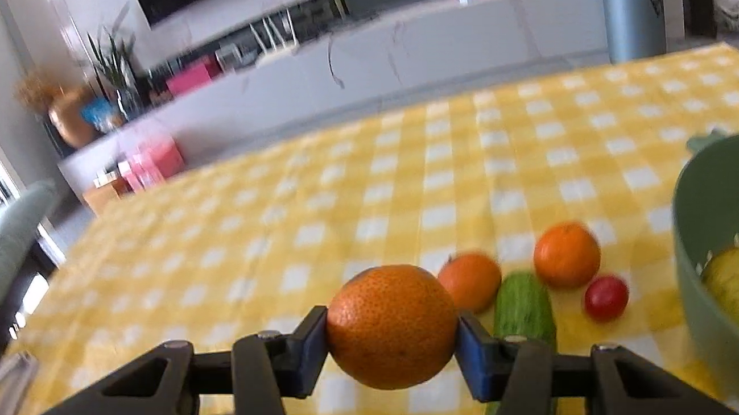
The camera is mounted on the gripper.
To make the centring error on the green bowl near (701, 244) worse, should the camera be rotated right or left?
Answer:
Left.
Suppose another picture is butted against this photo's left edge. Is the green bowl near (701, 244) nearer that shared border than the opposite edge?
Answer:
No.
